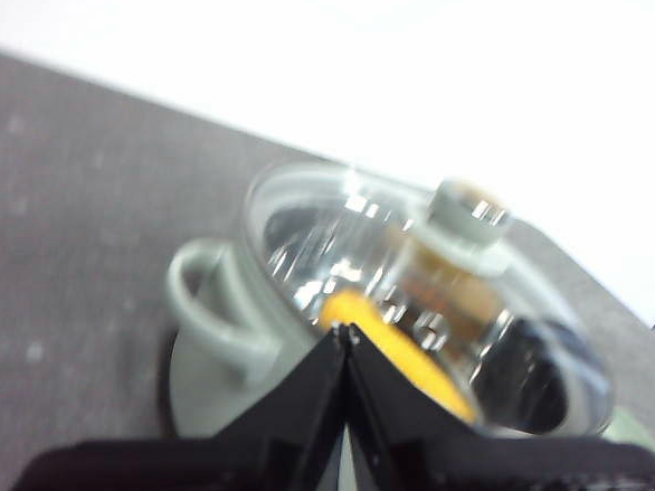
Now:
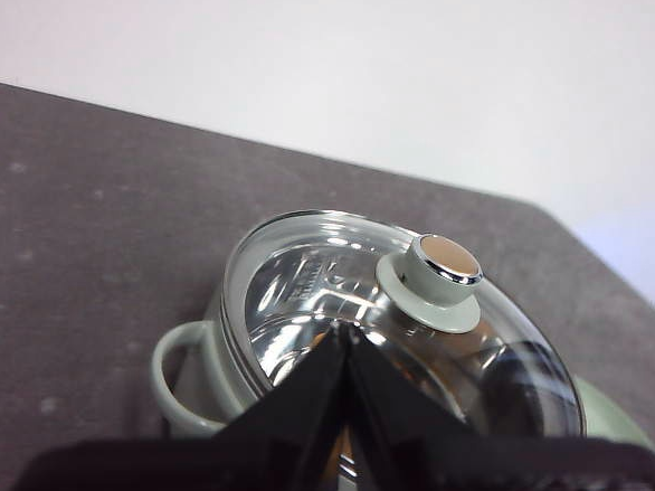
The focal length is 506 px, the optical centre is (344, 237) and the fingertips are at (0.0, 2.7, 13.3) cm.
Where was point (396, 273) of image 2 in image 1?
[422, 216]
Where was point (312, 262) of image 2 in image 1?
[325, 228]
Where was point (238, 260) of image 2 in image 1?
[257, 197]
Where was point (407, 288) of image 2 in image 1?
[435, 224]
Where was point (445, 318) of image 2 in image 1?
[472, 256]
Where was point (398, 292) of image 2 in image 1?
[426, 230]
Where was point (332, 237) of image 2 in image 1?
[347, 202]
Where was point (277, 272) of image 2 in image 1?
[291, 227]
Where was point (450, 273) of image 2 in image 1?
[479, 212]
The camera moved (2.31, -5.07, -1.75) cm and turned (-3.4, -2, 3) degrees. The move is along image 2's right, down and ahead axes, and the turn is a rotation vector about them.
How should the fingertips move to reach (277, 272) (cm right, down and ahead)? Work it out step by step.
In image 1: (291, 227)
Lens distortion: small
With the camera's turn undone = (291, 227) rotated by (3.4, 2, -3) degrees = (307, 199)
Parallax in y = 199 − 272 = -73 px
Pixels from centre = 199 − 237 = -38 px
Depth = (focal length × move down − pixels from centre × move ahead) / parallax = (506 × (-5.07) − (-38) × (-1.75)) / (-73) = (-2565.42 − 66.5) / (-73) = -2631.92 / (-73) = 36.1 cm
Right of the camera = (x − centre x) × depth / focal length = (277 − 344) × 36.1 / 506 = -4.8 cm
Down from the camera = (y − centre y) × depth / focal length = (272 − 237) × 36.1 / 506 = 2.5 cm
Offset = (right, down, depth) − fingertips = (-4.8, 2.5, 36.1) − (0.0, 2.7, 13.3) = (-4.8, -0.2, 22.8) cm
Between the fingers? no
